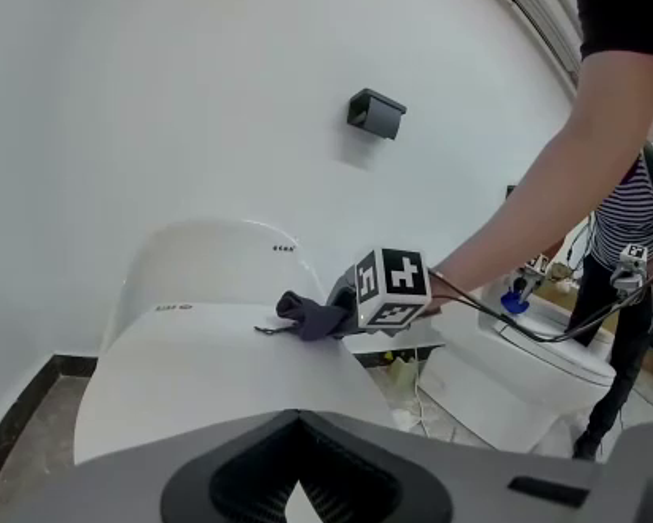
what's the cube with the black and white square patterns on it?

It's a cube with fiducial-style tracking markers on its faces, worn or held at the person's wrist.

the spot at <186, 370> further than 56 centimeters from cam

nope

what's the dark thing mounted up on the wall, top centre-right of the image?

It's a dark grey wall-mounted fixture that looks like a toilet paper holder.

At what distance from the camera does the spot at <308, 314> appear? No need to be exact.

34 centimeters

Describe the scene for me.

It's a white-walled bathroom-like space with a white chair on the left and a white toilet on the right. An arm with a patterned marker cube near the hand reaches in from the right, with a dark cloth by the chair. Another person in a striped top and dark trousers is partly visible at the right edge.

